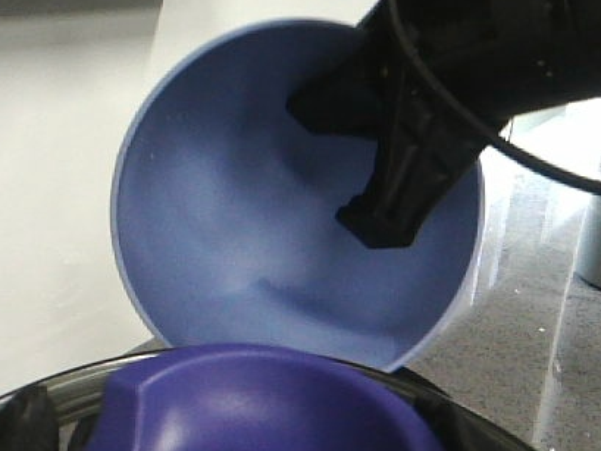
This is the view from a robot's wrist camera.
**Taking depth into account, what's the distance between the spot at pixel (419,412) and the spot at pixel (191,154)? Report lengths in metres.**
Just about 0.235 m.

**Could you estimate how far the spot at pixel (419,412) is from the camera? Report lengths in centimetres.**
Around 10.5 cm.

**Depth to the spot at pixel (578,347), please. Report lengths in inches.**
Looks like 25.7 in.

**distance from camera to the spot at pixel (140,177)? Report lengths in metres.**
It's 0.299 m away.

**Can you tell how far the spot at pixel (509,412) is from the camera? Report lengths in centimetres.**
Close to 55.5 cm.

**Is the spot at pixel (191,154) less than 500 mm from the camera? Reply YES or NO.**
YES

